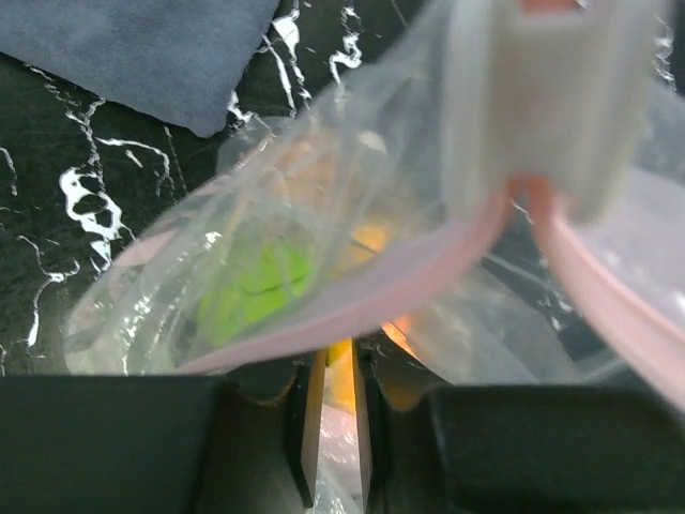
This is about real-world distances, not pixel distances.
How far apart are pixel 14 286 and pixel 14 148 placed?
0.242 feet

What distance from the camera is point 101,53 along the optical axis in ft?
0.687

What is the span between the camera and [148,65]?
214 mm

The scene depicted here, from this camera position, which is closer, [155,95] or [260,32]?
[155,95]

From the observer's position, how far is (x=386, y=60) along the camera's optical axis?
0.277 m

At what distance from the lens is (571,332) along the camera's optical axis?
1.031 ft

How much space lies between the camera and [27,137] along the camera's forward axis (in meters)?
0.222

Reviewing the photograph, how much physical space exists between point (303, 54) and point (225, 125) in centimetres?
6.9

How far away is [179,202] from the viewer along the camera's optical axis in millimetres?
243

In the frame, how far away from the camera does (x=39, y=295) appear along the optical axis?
22.3 centimetres

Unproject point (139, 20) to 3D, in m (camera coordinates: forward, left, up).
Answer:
(0.215, 0.107, 0.125)

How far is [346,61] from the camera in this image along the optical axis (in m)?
0.272

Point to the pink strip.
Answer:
(428, 278)

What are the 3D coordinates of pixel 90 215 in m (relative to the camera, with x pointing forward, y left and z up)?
(0.230, 0.141, 0.025)

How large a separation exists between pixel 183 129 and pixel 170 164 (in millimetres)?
22

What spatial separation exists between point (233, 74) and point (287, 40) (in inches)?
2.17
